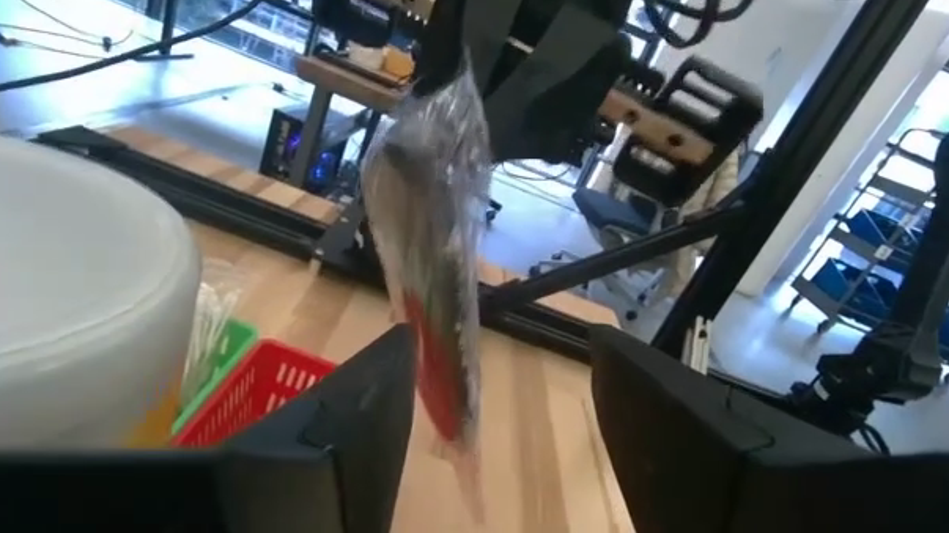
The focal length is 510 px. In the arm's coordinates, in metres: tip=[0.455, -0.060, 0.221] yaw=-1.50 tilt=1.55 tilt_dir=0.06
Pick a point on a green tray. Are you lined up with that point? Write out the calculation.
Green tray: at (238, 337)
Where the gripper would land, going straight down: (474, 423)
Gap right in the picture ≈ -0.111 m
Gap up in the picture ≈ 0.206 m
Picture right, in the arm's axes = (cos(yaw), sin(yaw)) = (cos(-1.50), sin(-1.50)) = (0.071, -0.997)
Picture up, in the arm's axes = (-sin(yaw), cos(yaw)) = (0.997, 0.071)
Move = gap right · picture right + gap up · picture up = -0.111 · (0.071, -0.997) + 0.206 · (0.997, 0.071) = (0.198, 0.125) m
Target = tip + move = (0.455, -0.060) + (0.198, 0.125) = (0.653, 0.065) m
Length of the move = √(0.198² + 0.125²) = 0.234 m
Lined up (within 0.02 m)? 0.234 ≥ 0.02, so no
